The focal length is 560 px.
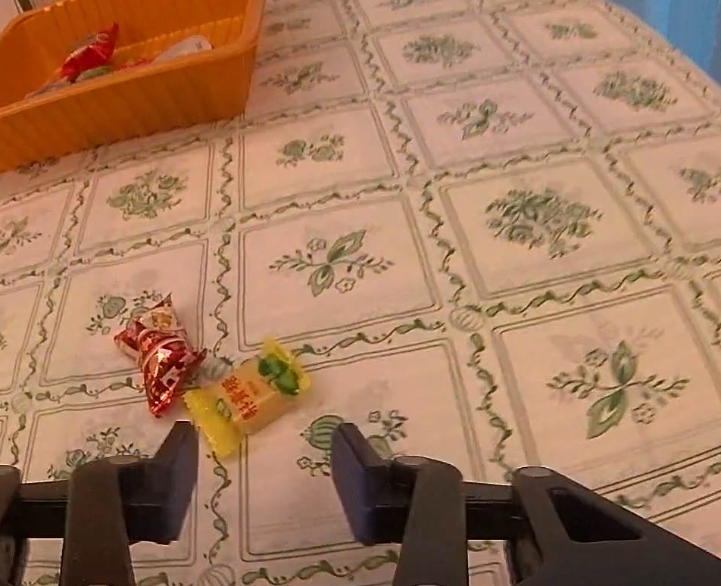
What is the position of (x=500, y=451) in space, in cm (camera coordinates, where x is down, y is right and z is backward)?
(5.4, 5.0, -18.6)

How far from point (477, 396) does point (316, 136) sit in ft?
0.609

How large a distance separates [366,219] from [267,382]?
99 mm

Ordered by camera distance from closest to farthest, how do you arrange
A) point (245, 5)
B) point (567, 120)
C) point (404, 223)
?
point (404, 223) < point (567, 120) < point (245, 5)

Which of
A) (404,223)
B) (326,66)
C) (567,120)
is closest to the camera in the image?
(404,223)

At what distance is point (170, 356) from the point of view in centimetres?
21.5

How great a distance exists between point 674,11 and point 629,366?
853 millimetres

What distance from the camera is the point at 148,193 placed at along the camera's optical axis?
31.3cm

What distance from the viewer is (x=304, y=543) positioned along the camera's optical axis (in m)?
0.175

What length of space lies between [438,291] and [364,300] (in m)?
0.031

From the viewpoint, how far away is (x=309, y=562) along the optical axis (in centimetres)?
17.1

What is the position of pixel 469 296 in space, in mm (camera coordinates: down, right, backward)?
(1, 45, -230)

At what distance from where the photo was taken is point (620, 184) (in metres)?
0.258

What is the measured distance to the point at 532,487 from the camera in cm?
8.6

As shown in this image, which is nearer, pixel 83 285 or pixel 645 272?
pixel 645 272

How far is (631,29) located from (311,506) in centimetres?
38.6

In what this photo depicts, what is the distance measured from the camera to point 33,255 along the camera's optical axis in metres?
0.297

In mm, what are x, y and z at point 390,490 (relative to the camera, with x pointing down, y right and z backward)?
(34, 6, -95)

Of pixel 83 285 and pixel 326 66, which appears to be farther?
pixel 326 66

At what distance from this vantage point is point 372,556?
0.169 meters

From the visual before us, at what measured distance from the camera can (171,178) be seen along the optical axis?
31.8 cm

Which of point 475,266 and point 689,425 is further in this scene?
point 475,266

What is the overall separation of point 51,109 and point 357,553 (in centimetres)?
31.9
